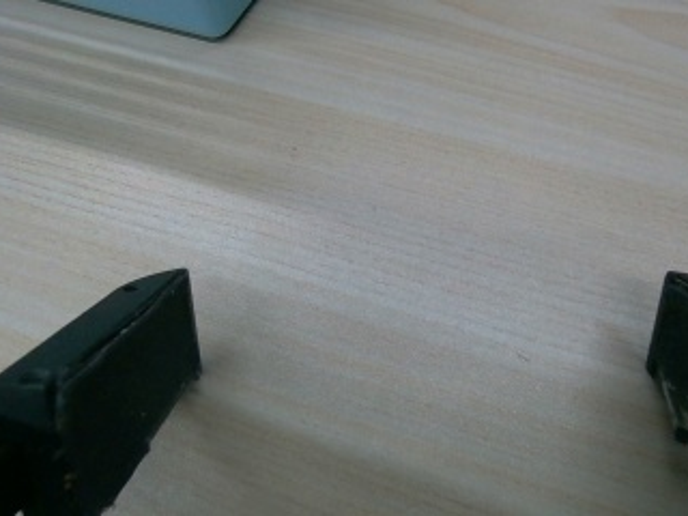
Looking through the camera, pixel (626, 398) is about 3 in away.
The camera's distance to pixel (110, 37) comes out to 6 in.
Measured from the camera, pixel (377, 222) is 4 in away.
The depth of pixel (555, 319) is 4 in.
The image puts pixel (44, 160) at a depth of 5 in.
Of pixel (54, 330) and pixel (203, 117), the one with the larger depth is pixel (203, 117).
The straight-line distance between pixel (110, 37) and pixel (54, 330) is 4 in.
